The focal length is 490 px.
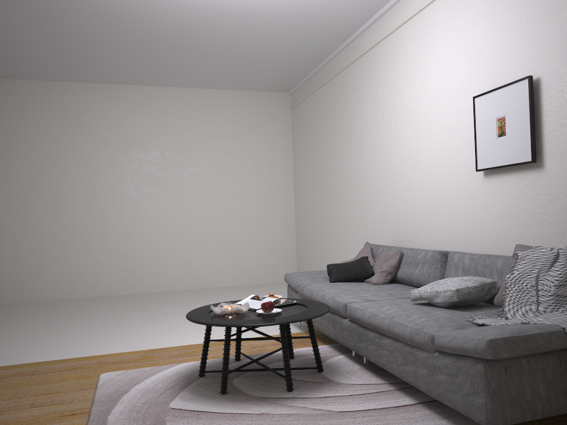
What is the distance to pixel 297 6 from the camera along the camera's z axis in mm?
5009

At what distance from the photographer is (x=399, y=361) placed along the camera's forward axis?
276 centimetres

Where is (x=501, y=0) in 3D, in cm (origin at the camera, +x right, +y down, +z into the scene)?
(143, -153, 353)

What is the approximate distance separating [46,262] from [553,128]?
6.78 metres

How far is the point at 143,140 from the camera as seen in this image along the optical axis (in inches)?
299

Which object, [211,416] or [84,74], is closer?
[211,416]

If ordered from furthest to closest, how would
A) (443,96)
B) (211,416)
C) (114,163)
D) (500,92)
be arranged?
(114,163) > (443,96) > (500,92) > (211,416)

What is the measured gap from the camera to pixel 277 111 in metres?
8.30

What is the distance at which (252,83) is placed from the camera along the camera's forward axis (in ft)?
25.3

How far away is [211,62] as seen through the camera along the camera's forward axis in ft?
21.8

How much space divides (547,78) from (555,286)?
1.45 meters

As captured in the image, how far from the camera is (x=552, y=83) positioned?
3126mm

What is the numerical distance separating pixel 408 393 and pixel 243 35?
4.46m

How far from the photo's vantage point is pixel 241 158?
809 cm

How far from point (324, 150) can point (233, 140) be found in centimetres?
183

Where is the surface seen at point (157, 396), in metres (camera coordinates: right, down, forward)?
(-0.86, 1.09, 2.90)

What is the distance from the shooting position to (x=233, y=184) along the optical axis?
8.04 m

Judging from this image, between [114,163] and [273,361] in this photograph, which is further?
[114,163]

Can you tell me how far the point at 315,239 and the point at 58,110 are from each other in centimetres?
426

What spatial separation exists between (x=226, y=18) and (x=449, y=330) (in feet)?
13.6

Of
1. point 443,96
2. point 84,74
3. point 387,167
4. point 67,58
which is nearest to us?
point 443,96

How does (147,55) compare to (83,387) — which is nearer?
(83,387)

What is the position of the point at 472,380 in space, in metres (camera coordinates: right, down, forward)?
(0.74, 0.74, 2.16)
